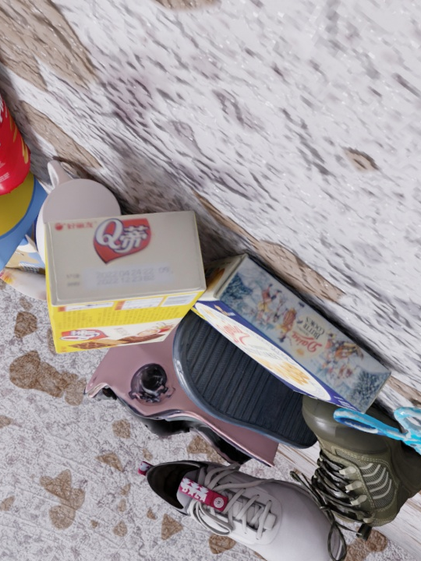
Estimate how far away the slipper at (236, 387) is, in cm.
74.0
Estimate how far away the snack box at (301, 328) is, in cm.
57.8
